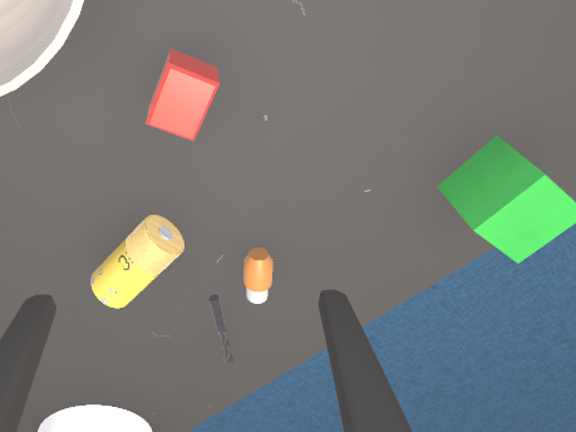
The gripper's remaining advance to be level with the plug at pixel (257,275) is 3.5 inches.
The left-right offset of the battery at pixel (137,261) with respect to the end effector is 1.3 inches left.
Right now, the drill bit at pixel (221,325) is 7.1 inches from the gripper tips.
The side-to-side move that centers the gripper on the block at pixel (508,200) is 5.5 inches right.
